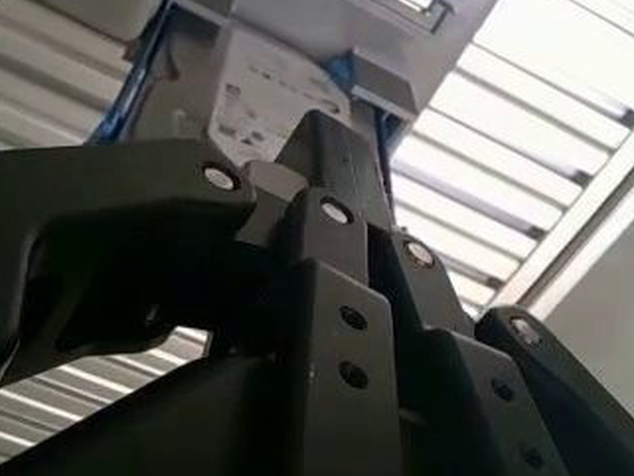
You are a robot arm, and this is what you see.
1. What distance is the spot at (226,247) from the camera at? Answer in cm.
Depth: 10.8 centimetres.
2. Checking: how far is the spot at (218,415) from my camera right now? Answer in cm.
The camera is 8.0 centimetres from the spot at (218,415).
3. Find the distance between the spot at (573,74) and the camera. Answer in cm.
Close to 37.7 centimetres.
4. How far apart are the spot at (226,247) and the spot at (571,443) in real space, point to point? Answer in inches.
Straight line: 2.0 inches.
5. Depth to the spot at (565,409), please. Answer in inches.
Maybe 4.1 inches.
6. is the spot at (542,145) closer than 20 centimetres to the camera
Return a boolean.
false
